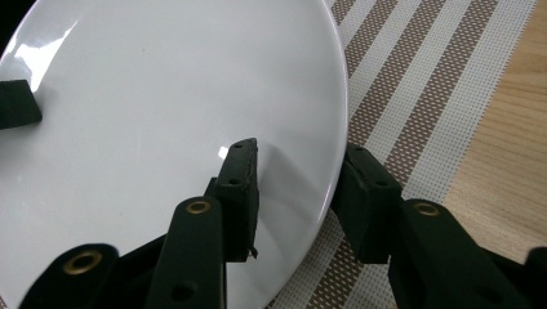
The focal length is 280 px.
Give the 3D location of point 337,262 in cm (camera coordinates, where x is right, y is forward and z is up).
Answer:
(2.6, 11.1, -4.2)

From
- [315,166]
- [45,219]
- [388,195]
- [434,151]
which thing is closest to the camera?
[388,195]

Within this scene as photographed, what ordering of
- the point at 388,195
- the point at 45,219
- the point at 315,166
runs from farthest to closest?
1. the point at 45,219
2. the point at 315,166
3. the point at 388,195

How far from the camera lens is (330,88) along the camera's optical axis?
0.307 ft

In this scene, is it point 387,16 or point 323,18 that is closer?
point 323,18

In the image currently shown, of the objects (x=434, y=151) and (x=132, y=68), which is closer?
(x=434, y=151)

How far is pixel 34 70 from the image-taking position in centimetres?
17.1

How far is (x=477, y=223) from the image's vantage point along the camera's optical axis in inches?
4.11

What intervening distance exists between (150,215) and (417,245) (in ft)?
0.347

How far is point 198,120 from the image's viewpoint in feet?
0.441

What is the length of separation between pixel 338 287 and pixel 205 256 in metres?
0.071

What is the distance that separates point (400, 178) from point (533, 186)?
4.6 cm

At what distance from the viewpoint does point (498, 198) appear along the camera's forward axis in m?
0.106

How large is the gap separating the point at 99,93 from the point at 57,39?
4.9cm

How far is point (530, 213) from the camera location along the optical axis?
10.2 centimetres

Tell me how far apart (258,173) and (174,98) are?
0.071 metres

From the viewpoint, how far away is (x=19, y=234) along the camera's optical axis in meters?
0.142

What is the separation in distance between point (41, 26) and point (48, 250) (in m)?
0.137

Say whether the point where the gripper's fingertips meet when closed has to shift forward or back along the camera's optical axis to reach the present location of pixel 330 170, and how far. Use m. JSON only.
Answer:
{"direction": "back", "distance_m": 0.023}

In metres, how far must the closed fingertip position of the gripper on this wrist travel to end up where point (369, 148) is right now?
0.039

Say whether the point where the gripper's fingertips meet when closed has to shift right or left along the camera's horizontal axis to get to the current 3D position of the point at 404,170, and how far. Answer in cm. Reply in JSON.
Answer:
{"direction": "right", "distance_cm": 4.7}

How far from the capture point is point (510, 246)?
0.325ft

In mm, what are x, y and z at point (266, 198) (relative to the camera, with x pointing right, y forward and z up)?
(-2, 98, -15)

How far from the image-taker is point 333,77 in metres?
0.094

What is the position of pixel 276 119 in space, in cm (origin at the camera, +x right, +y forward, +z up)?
(0.2, 10.6, 1.4)

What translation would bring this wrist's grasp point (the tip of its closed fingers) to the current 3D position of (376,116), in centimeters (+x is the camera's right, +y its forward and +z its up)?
(4.0, 1.9, 2.7)

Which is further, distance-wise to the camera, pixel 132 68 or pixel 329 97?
pixel 132 68
